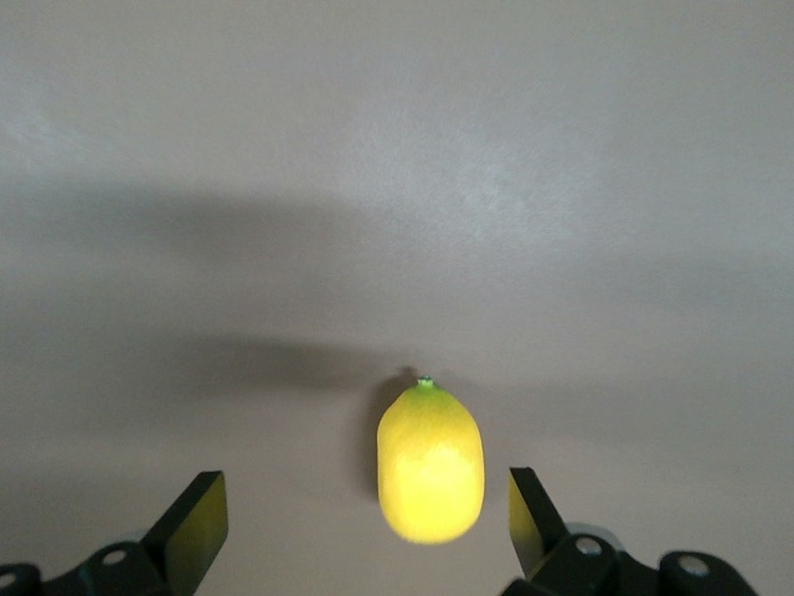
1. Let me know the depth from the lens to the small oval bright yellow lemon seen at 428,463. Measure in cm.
23.5 cm
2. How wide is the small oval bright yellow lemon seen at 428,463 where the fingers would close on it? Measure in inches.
2.2 in
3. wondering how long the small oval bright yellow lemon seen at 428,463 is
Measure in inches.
3.3 in
